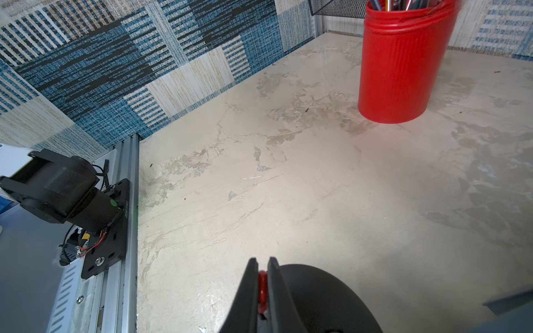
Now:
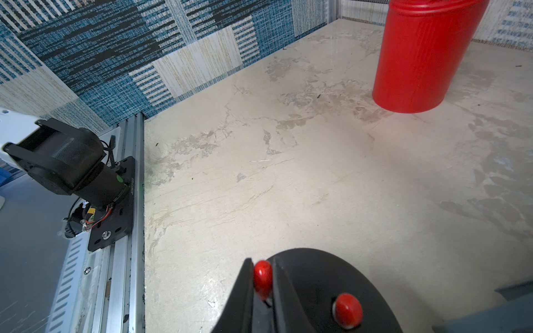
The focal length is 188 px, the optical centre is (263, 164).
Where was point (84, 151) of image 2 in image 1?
[76, 180]
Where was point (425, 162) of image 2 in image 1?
[411, 172]
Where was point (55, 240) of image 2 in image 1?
[49, 268]
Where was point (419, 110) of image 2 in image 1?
[403, 120]
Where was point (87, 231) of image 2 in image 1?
[81, 258]
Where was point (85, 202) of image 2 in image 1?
[79, 228]
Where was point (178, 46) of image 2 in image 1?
[170, 68]
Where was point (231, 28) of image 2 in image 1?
[221, 48]
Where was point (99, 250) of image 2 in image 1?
[92, 277]
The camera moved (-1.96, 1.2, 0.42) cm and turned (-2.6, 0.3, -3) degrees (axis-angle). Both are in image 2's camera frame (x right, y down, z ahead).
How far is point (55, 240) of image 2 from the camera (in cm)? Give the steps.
Match in image 1: (49, 268)
Lens distortion: small, but non-square pixels can throw off triangulation
Estimated depth ≈ 34.6 cm
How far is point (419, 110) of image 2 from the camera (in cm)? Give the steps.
Match in image 1: (403, 120)
Lens distortion: small
Corrected for the turn = (403, 120) rotated by (2.6, -0.3, 3) degrees = (405, 119)
Parallax in x = 405 − 419 = -14 px
Pixels from centre = 405 − 263 = 142 px
Depth = (focal length × move right − pixels from centre × move ahead) ÷ parallax = (188 × (-1.96) − 142 × 0.42) ÷ (-14) = (-368.48 − 59.64) ÷ (-14) = -428.12 ÷ (-14) = 30.6 cm
